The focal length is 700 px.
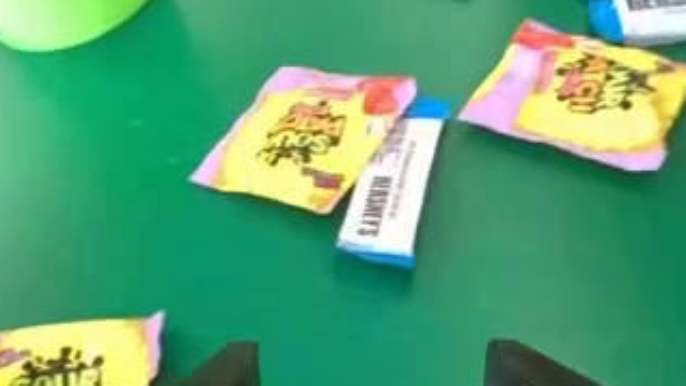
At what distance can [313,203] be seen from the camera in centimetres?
28.5

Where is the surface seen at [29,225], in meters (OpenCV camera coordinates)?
(-0.144, 0.015, 0.315)

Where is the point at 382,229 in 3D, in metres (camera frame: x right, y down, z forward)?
(0.015, 0.015, 0.274)

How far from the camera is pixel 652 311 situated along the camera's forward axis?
244 millimetres

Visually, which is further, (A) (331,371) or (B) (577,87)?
(B) (577,87)

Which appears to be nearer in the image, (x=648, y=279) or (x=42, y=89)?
(x=648, y=279)

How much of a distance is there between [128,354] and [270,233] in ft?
0.25

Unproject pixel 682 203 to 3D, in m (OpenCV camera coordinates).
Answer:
(0.129, 0.005, 0.270)

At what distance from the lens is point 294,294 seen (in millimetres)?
270

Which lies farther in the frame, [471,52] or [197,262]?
[471,52]

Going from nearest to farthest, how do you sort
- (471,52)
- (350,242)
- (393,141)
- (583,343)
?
(583,343), (350,242), (393,141), (471,52)

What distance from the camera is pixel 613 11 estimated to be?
33.6 centimetres

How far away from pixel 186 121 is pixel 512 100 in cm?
15.3

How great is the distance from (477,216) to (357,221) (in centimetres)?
4.8

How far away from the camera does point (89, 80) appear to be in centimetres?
37.5

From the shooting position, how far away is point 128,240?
0.30 m

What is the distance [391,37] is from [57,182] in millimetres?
178

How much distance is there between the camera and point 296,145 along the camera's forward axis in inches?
11.98

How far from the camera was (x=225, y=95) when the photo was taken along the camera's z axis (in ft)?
1.15

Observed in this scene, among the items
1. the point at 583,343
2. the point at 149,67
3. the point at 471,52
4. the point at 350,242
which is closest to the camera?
the point at 583,343

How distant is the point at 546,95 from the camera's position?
0.31m

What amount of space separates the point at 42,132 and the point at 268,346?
0.596ft

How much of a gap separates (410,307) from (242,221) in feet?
0.28
